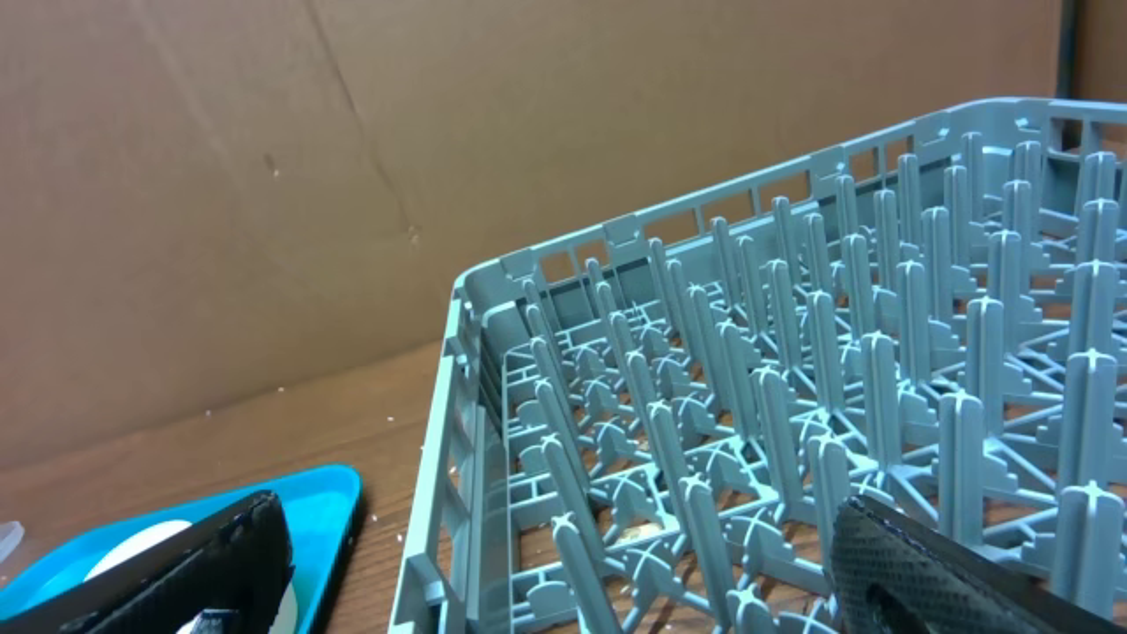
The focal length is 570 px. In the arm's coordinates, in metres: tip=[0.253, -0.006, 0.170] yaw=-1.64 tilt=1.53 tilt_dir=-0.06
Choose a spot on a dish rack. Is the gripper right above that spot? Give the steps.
Dish rack: pixel (816, 353)
Spot straight below the gripper: below the picture
Offset right in the picture ~ 0.112 m
Offset up in the picture ~ 0.215 m
Picture right, in the arm's axes = (cos(yaw), sin(yaw)) = (cos(-1.64), sin(-1.64)) = (-0.069, -0.998)
Picture up, in the arm's axes = (-sin(yaw), cos(yaw)) = (0.998, -0.069)
Move = offset right * picture right + offset up * picture up = 0.112 * (-0.069, -0.998) + 0.215 * (0.998, -0.069) = (0.207, -0.127) m
Goal = tip + move = (0.253, -0.006) + (0.207, -0.127) = (0.460, -0.133) m
Length of the move = sqrt(0.207**2 + (-0.127)**2) = 0.243 m
Lined up (within 0.02 m)? 0.243 >= 0.02, so no
